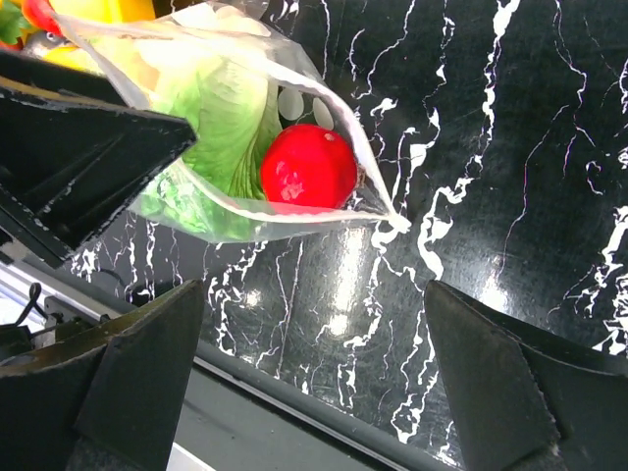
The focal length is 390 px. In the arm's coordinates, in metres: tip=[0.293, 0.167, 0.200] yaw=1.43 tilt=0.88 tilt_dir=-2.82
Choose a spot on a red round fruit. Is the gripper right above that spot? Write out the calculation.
Red round fruit: pixel (308, 166)
Going straight down, the gripper lands at: (426, 240)
Offset right in the picture ≈ -0.069 m
Offset up in the picture ≈ 0.058 m
Picture right, in the arm's axes = (cos(yaw), sin(yaw)) = (cos(1.43), sin(1.43)) = (0.140, 0.990)
Picture up, in the arm's axes = (-sin(yaw), cos(yaw)) = (-0.990, 0.140)
Move = offset right × picture right + offset up × picture up = -0.069 × (0.140, 0.990) + 0.058 × (-0.990, 0.140) = (-0.067, -0.060) m
Goal = tip + move = (0.293, 0.167) + (-0.067, -0.060) = (0.226, 0.107) m
Distance to move = √((-0.067)² + (-0.060)²) = 0.090 m
Lined up (within 0.02 m)? 0.090 ≥ 0.02, so no
